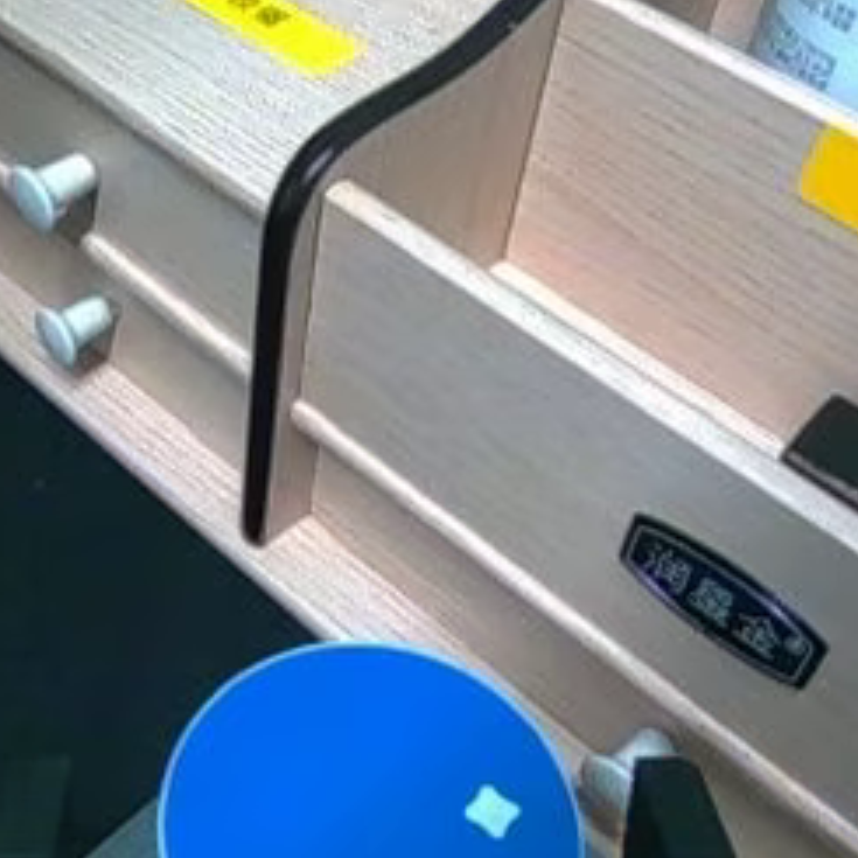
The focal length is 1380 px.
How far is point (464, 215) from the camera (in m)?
0.245
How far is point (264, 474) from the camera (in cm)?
24.8
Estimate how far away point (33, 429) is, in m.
0.287
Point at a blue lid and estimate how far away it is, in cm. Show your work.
Pixel: (372, 849)
Edges: (159, 843), (583, 843)
Span in the image = 583 - 159 = 424 px
Actual span ≈ 5.3 cm
Depth = focal length * actual span / span in the image = 1380 * 5.3 / 424 = 17.2 cm
